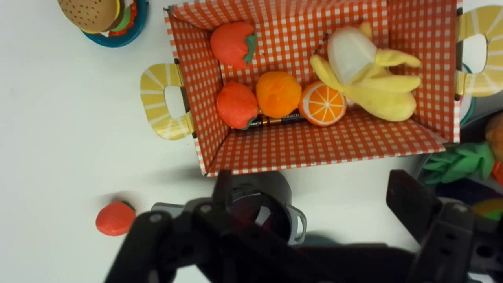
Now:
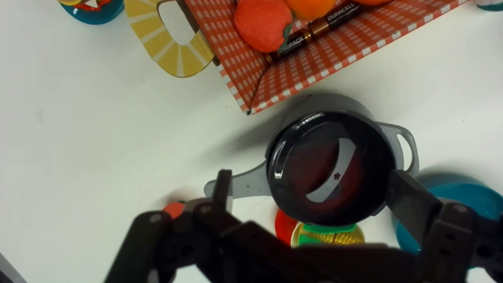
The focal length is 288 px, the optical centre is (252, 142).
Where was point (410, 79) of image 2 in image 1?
[323, 171]
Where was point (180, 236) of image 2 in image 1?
on the gripper
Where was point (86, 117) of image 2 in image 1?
[60, 109]
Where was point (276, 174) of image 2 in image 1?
hidden
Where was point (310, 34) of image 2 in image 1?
[267, 121]
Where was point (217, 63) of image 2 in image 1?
[194, 136]
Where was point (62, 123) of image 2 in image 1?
[34, 105]
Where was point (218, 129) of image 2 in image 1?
[176, 158]
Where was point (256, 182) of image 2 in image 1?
hidden
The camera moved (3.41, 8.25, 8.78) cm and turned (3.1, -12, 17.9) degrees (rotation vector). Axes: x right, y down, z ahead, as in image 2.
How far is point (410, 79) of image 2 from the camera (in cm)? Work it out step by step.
In image 1: (323, 171)
Lens distortion: small
Corrected for the turn = (323, 171) rotated by (-3.1, 12, -17.9) degrees = (400, 154)
Disparity in y = 154 - 79 = 75 px
Pixels from centre = 154 - 142 = 12 px
Depth = (focal length * move down - pixels from centre * move ahead) / disparity = (288 * 8.25 - 12 * 8.78) / 75 = (2376 - 105.36) / 75 = 2270.64 / 75 = 30.3 cm
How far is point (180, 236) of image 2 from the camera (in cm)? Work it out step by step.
In image 1: it moves with the camera, so can't triangulate
Estimated depth: about 11.1 cm
